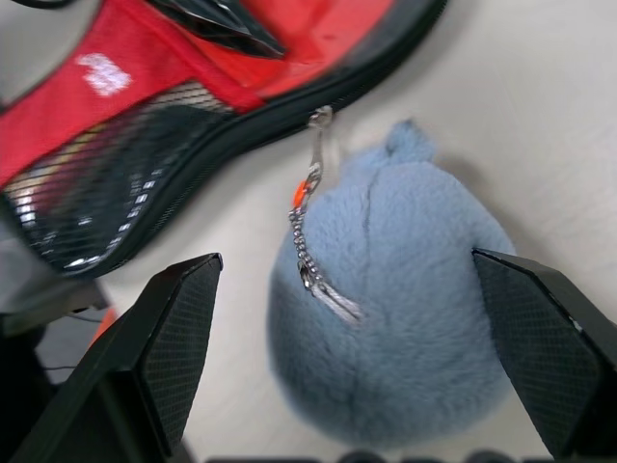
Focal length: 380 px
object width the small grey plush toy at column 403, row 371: 72 millimetres.
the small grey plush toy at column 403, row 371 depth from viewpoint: 89 millimetres.
